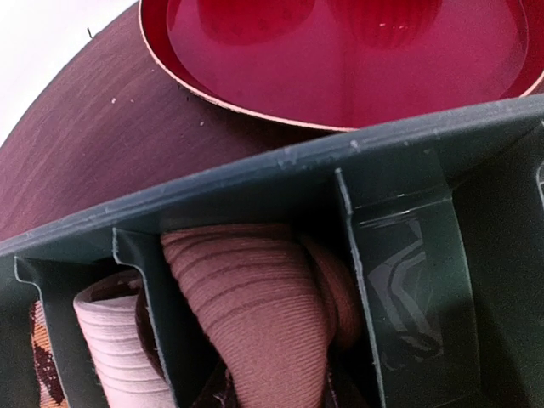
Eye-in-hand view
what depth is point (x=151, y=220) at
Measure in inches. 2.7 inches
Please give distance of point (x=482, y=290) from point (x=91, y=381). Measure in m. 0.175 meters
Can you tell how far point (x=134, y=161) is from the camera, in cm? 16.6 centimeters
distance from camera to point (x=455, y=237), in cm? 12.0 centimeters
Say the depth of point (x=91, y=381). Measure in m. 0.089 meters
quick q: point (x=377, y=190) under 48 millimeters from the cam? No
